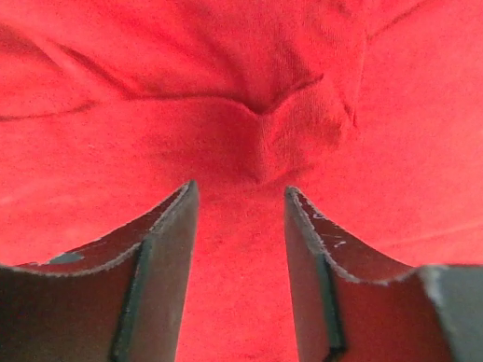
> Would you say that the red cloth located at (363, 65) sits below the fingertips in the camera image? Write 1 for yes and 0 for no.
0
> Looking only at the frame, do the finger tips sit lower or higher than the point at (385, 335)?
higher
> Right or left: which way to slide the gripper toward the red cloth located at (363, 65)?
right
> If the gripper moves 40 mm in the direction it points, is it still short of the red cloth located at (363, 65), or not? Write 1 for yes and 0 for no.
1
